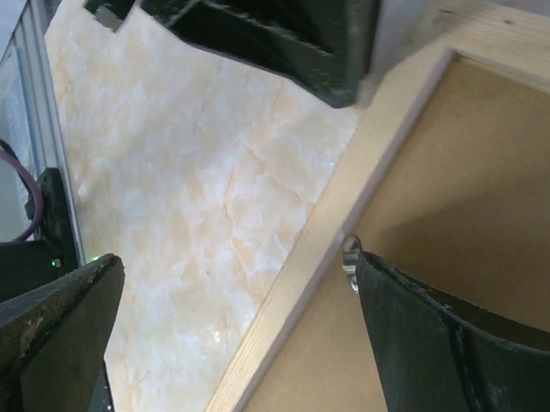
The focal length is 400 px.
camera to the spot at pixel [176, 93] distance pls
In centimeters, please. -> 25.7 cm
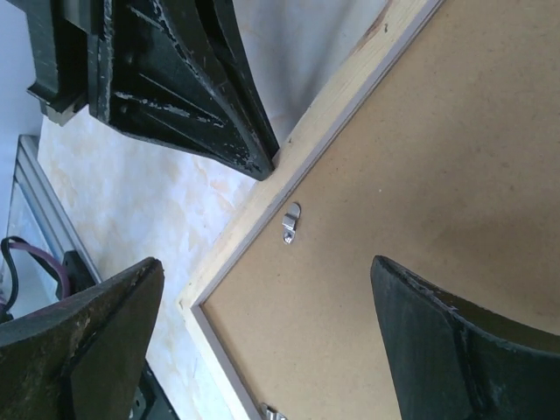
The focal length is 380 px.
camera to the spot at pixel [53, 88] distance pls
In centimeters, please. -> 15.0 cm
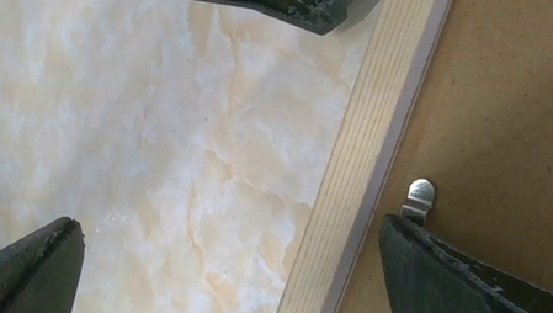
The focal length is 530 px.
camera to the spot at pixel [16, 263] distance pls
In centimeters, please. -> 10.3 cm
